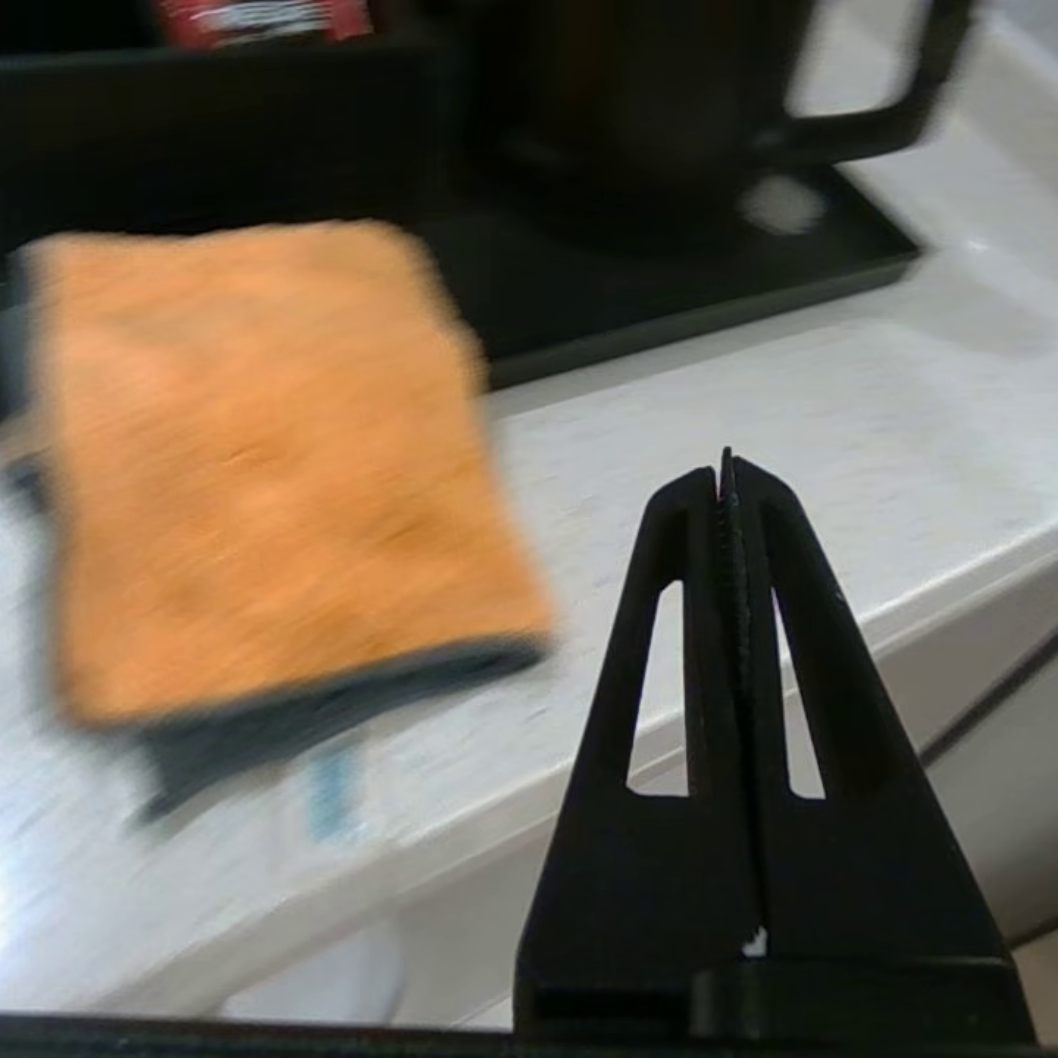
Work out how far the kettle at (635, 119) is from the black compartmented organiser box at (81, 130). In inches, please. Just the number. 6.9
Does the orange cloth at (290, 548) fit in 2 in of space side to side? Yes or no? no
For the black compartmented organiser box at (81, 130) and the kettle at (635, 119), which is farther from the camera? kettle
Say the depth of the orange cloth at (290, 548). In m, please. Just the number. 0.246
